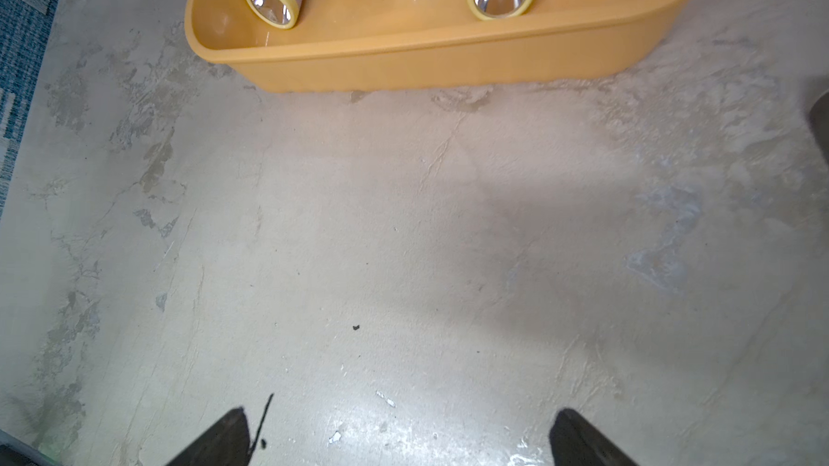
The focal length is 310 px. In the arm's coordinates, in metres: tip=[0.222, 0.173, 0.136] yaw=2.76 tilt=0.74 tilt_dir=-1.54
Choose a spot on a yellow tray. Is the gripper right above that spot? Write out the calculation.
Yellow tray: at (609, 19)
Going straight down, the gripper lands at: (466, 373)
Error right in the image: about 0.082 m
Error up in the image: about 0.158 m
Image right, in the arm's axes = (cos(yaw), sin(yaw)) = (cos(2.76), sin(2.76)) = (-0.928, 0.372)
Image up, in the arm's axes = (-sin(yaw), cos(yaw)) = (-0.372, -0.928)
Move = error right * image right + error up * image up = 0.082 * (-0.928, 0.372) + 0.158 * (-0.372, -0.928) = (-0.135, -0.116) m
Target = tip + move = (0.222, 0.173) + (-0.135, -0.116) = (0.087, 0.057) m
Distance to move = sqrt((-0.135)^2 + (-0.116)^2) = 0.178 m
Lined up (within 0.02 m)? 0.178 >= 0.02, so no
